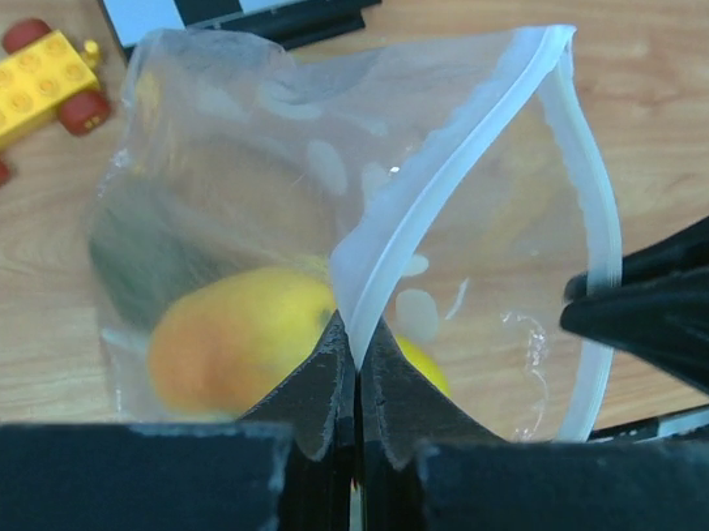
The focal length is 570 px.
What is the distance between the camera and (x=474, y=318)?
399 millimetres

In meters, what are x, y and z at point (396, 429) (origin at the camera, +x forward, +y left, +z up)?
(0.076, -0.006, -0.022)

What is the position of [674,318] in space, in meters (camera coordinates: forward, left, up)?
(0.189, -0.108, -0.018)

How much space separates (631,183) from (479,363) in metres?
0.19

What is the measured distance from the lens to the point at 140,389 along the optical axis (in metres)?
0.33

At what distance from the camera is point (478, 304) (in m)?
0.40

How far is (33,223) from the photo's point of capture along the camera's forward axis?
1.049 ft

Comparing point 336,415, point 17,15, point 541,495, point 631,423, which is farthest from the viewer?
point 631,423

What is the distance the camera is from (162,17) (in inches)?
12.20

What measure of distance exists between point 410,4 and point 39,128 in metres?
0.26

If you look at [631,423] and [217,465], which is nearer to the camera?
[217,465]

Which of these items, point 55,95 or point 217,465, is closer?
point 217,465

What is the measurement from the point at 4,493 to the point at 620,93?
0.50 m

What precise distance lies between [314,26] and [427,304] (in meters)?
0.20

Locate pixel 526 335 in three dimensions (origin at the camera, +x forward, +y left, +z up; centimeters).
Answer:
(40.8, -12.5, -5.1)

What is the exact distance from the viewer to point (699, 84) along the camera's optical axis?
0.47 meters

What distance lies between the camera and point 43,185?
322 mm

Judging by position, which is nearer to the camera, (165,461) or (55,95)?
(165,461)

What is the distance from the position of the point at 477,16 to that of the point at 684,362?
0.30 meters

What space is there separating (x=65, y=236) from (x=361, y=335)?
10.53 inches

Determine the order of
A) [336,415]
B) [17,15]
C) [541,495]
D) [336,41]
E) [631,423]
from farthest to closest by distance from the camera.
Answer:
[631,423] > [336,41] > [17,15] > [336,415] > [541,495]

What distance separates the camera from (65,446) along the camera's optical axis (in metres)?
0.03

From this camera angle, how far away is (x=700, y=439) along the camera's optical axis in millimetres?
446
